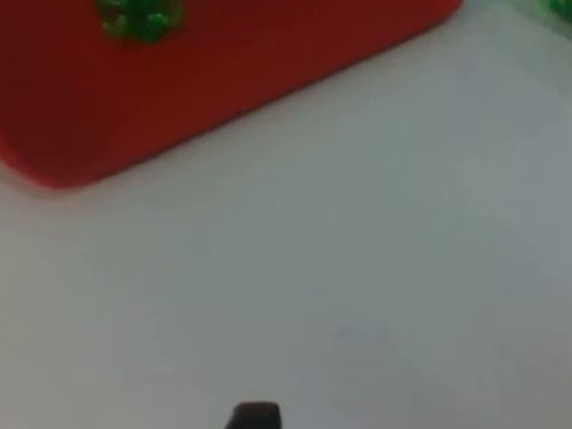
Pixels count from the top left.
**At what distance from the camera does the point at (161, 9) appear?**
0.602 m

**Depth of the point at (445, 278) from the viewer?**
0.480 m

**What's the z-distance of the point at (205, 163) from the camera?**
0.540 m

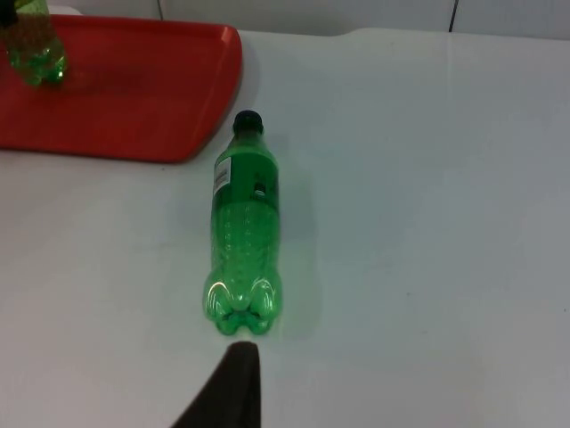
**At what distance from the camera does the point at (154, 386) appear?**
0.414 m

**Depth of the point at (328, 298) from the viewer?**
0.460 m

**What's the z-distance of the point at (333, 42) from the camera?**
0.711 m

